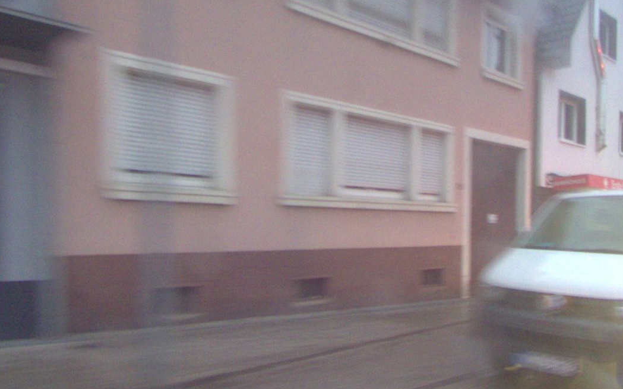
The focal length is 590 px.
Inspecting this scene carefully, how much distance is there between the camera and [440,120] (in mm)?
12248

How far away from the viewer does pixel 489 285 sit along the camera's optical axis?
18.7 feet

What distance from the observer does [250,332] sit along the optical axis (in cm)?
770

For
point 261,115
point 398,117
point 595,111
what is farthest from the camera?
point 595,111

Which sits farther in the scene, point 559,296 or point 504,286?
point 504,286

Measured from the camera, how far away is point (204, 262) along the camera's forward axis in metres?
8.25

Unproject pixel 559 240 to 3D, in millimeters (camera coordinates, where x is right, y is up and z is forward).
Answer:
(2296, -411, 5435)

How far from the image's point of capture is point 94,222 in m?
7.19

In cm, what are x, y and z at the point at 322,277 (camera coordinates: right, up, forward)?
(18, -137, 999)

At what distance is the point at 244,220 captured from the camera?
28.7ft

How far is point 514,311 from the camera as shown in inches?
202

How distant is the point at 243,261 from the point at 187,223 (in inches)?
42.2

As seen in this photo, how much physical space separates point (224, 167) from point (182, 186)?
2.73 ft

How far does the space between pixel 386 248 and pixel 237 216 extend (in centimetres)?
347

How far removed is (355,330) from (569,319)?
3585 mm

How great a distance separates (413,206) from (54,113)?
687 centimetres

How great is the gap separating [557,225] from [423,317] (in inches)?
166

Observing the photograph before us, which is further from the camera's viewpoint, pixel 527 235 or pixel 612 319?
pixel 527 235

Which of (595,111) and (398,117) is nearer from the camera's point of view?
(398,117)

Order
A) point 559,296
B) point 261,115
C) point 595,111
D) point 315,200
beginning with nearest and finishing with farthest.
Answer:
1. point 559,296
2. point 261,115
3. point 315,200
4. point 595,111

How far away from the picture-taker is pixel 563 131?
16.5 metres

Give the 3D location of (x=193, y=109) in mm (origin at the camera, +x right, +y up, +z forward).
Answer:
(-1666, 1144, 8459)

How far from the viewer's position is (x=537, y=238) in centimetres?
575
